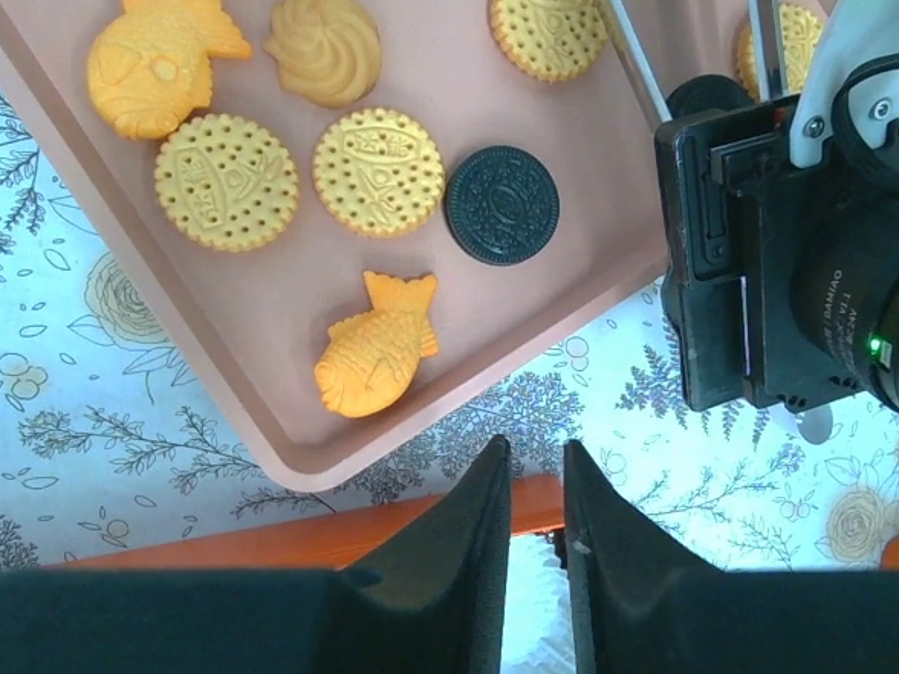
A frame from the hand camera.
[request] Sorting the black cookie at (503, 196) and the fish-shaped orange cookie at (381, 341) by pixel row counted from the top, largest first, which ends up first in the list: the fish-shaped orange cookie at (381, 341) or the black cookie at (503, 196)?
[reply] The fish-shaped orange cookie.
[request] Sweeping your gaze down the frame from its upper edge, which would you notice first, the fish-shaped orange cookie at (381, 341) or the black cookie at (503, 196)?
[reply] The black cookie.
